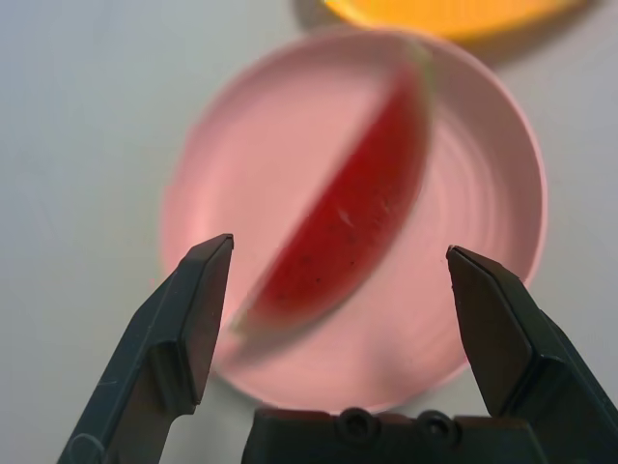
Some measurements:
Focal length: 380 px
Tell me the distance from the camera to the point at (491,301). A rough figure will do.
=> 0.10 meters.
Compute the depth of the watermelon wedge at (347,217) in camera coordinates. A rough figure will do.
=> 0.20 meters.
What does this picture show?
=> A robot gripper is above a pink plate holding a red watermelon slice, with part of a yellow-orange object at the top edge on a pale surface.
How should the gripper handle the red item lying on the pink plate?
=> Grip it gently across its narrow width so that it isn't crushed.
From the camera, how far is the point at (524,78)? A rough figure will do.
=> 0.18 meters.
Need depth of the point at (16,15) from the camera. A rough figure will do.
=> 0.42 meters.
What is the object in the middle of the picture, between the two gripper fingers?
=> A watermelon slice
